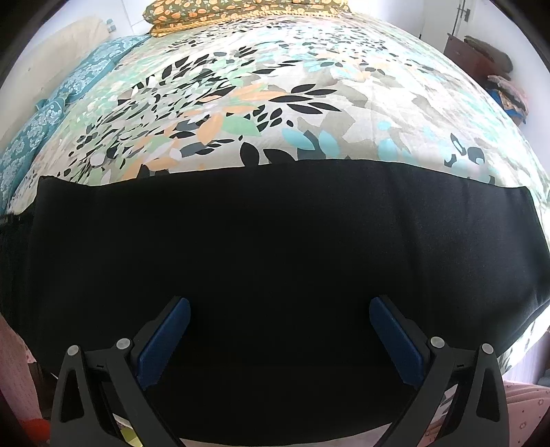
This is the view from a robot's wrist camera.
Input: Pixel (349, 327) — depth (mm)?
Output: 101
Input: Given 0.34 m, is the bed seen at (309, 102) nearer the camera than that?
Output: yep
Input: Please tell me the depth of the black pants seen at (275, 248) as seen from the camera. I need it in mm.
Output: 119
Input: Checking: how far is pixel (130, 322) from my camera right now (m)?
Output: 0.108
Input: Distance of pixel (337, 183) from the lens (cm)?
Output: 13.0
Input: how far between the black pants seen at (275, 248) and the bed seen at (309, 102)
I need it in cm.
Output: 17.3
